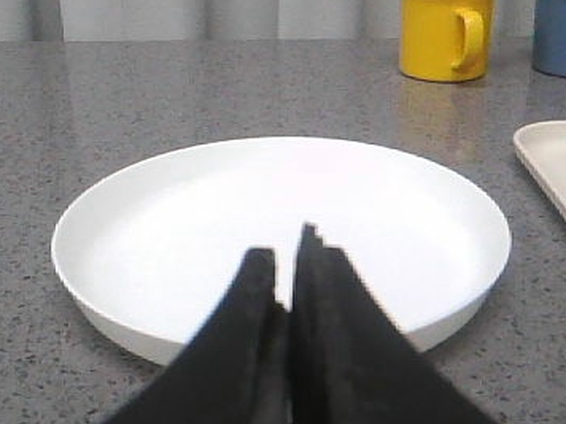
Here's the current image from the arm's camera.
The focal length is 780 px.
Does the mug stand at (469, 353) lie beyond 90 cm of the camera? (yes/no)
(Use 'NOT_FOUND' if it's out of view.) NOT_FOUND
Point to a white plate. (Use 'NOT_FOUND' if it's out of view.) (156, 240)
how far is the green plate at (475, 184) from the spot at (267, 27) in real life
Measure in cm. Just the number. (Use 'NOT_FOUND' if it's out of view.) NOT_FOUND
